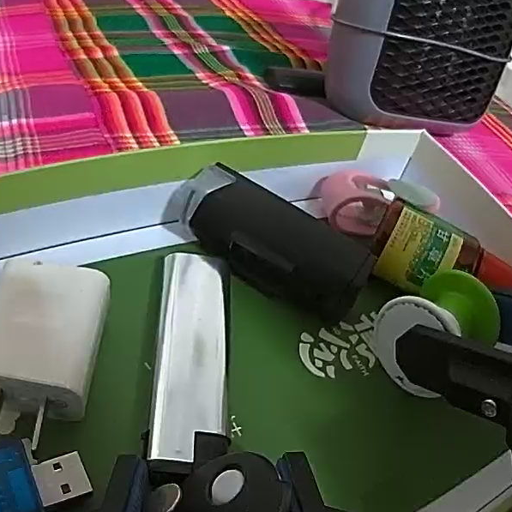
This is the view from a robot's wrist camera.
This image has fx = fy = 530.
Prompt: Which side of the silver bar, left or right, should a spoon go if it must sit between the silver bar and the white charger in the picture?
Response: left

Prompt: Would sliding the silver bar a little leftward in the image bring it nearer to the white charger?
Response: yes

